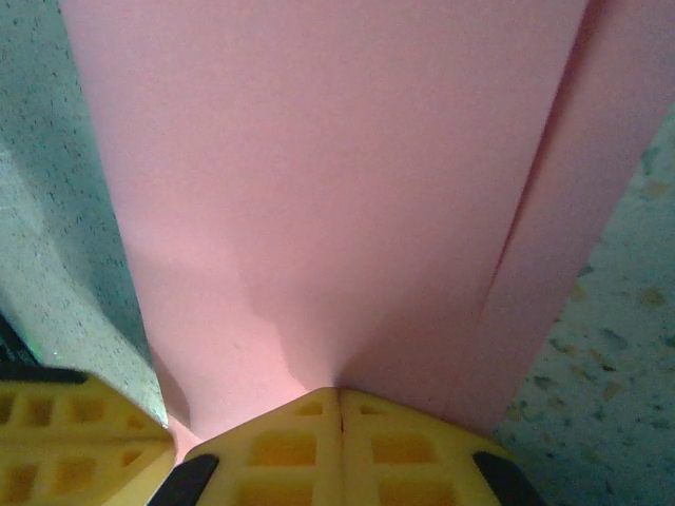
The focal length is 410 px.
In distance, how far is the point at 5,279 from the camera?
325 mm

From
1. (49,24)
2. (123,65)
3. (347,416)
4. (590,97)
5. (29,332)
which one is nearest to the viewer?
(590,97)

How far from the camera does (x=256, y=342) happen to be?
10.5 cm

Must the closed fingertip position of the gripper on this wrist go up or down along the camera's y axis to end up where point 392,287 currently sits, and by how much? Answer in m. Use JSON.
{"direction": "up", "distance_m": 0.029}

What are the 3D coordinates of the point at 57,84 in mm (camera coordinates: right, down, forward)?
(-95, -58, 137)

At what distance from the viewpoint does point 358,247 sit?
7.4 cm

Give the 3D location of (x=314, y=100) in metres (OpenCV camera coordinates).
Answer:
(-0.004, -0.026, 0.069)

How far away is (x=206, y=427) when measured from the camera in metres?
0.147

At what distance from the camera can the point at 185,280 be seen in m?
0.117

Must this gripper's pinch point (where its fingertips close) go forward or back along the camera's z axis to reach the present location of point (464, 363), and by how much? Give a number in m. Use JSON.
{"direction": "back", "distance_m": 0.024}

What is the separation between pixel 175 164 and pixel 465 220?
73 mm

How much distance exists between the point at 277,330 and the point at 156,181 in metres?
0.052

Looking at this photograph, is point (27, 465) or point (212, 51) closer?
point (212, 51)

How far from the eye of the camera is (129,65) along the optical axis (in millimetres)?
101

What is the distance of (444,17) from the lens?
5.3cm

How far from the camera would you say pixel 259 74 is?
0.245 feet

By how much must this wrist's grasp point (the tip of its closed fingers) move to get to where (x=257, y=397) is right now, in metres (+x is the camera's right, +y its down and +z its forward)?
(-0.024, 0.004, 0.021)

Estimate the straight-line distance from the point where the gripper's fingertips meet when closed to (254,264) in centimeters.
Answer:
3.9

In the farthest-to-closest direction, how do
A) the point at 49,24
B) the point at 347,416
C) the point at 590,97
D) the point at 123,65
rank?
the point at 49,24 → the point at 123,65 → the point at 347,416 → the point at 590,97

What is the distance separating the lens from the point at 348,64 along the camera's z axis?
0.208 feet

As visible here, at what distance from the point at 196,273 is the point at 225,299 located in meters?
0.012

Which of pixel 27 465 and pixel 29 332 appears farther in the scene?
pixel 29 332

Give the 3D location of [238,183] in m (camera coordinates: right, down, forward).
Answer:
(-0.021, -0.016, 0.088)

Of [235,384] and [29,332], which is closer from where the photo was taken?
[235,384]

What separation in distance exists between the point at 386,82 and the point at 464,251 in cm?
2.8

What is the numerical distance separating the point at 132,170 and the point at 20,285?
0.250 metres

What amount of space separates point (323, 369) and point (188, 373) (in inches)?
2.66
